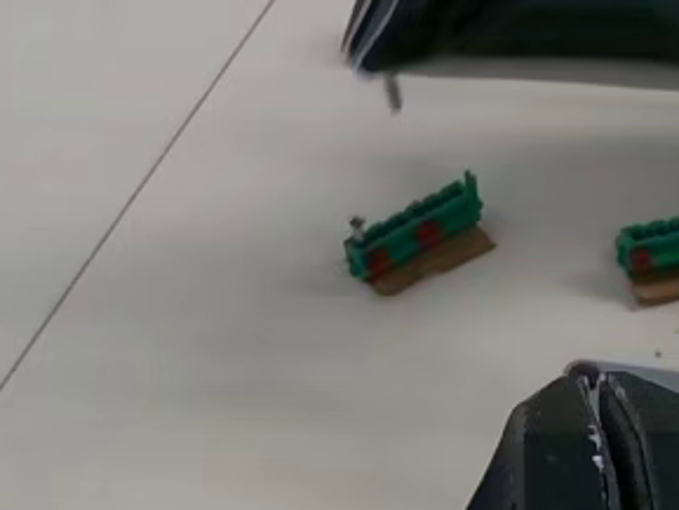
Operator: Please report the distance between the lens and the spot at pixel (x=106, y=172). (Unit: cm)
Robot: roughly 37.2 cm
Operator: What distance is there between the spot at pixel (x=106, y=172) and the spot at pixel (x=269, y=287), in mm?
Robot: roughly 98 mm
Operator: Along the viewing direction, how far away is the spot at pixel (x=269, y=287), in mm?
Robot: roughly 311 mm
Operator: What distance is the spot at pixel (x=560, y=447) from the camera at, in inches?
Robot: roughly 2.8 in
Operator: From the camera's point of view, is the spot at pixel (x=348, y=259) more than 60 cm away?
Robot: no
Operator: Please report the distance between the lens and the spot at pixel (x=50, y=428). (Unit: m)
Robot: roughly 0.290 m
